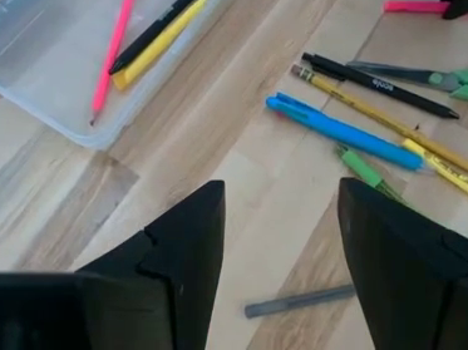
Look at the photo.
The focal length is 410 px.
<question>State whether the yellow pen near column 157, row 40 lies to the right or left of the black pen near column 377, row 87 as seen in the image.</question>
<answer>Left.</answer>
<question>To bring the blue pen near column 338, row 129 to the yellow pen near column 157, row 40, is the motion to the right or to the left in the image?</question>
<answer>Left.</answer>
<question>Move the pink pencil near column 121, row 30, not the camera: which way, horizontally, gets it centred in the image?</question>
<answer>Right.</answer>
<question>Gripper should close in on the pink pencil near column 121, row 30. Down or up in the image?</question>
<answer>Up.</answer>
<question>In image coordinates, must the black pen near column 377, row 87 move up or down to reach the pink pencil near column 121, row 30?</question>
<answer>Up.</answer>
<question>Would the gripper fingertips undershoot the pink pencil near column 121, row 30 given a forward move of 10 cm? Return a boolean.</question>
<answer>True</answer>
